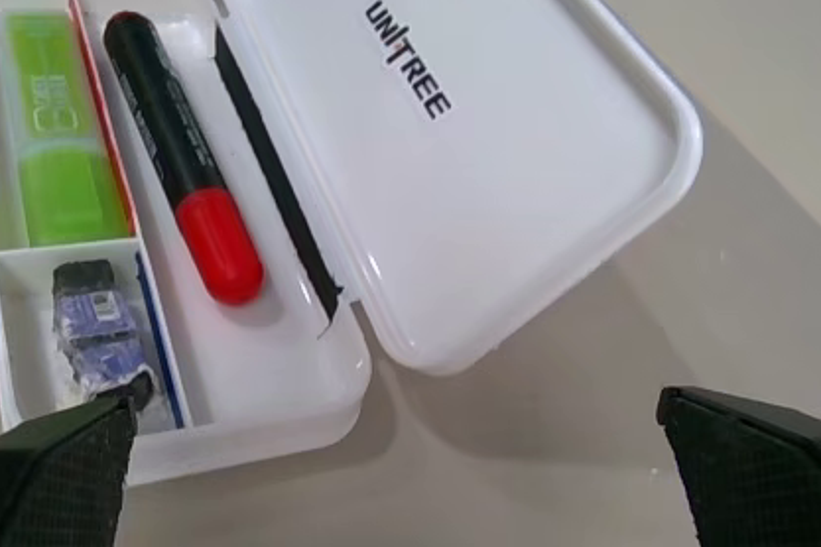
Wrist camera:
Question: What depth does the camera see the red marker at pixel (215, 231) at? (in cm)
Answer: 20.8

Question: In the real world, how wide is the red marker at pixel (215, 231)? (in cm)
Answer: 1.7

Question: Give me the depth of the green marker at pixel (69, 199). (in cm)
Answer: 20.4

